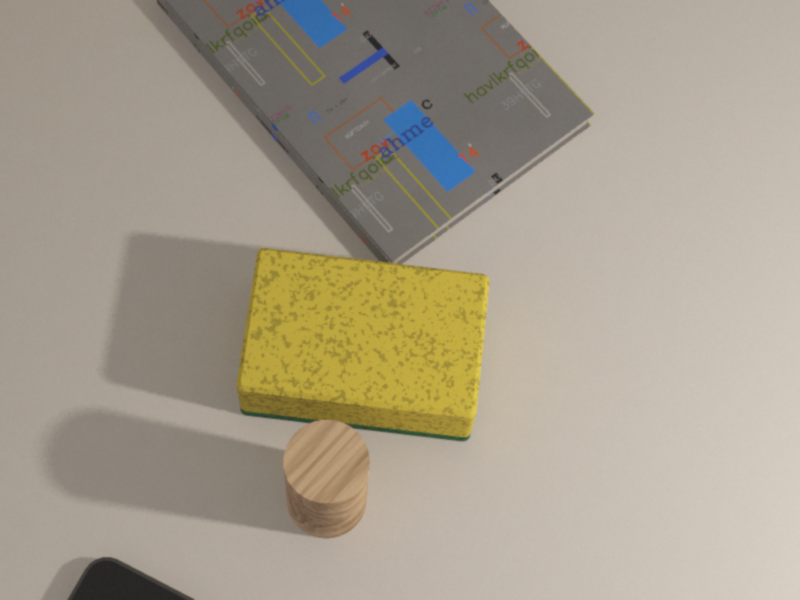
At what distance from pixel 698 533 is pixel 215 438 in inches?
8.90

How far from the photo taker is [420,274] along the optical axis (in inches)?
30.50

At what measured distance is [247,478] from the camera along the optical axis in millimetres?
776

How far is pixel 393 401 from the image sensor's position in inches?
29.59

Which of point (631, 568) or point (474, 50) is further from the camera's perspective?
point (474, 50)

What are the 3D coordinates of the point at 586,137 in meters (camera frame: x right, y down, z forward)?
(0.093, -0.081, 0.848)

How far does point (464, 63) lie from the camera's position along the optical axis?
33.28 inches

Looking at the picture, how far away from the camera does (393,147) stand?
2.712 ft

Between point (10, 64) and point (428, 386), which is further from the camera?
point (10, 64)

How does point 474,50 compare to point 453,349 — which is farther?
point 474,50

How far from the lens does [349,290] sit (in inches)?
30.33

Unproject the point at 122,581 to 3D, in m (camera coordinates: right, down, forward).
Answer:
(-0.123, 0.124, 0.748)

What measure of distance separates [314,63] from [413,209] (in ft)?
0.30

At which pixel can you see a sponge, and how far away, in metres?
[363,344], 0.761 metres

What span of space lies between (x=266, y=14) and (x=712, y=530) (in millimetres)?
335

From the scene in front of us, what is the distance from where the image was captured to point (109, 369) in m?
0.79

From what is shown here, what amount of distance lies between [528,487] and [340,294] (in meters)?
0.12

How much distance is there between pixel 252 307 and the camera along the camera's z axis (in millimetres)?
765
